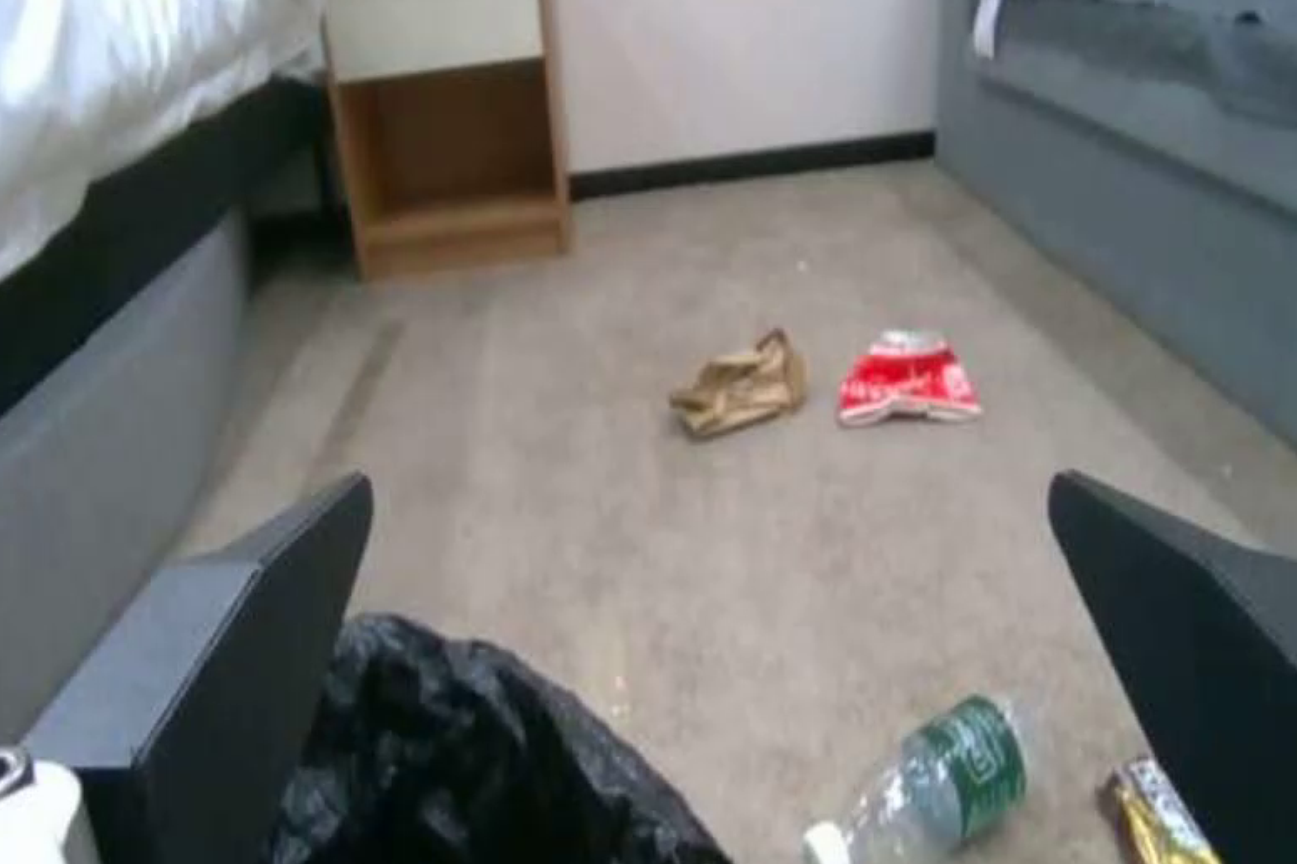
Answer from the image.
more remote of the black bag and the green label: the green label
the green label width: 2.0 inches
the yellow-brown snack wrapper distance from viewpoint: 20.9 inches
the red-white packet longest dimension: 5.8 inches
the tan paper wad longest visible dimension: 6.6 inches
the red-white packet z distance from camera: 39.3 inches
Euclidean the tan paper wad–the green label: 21.2 inches
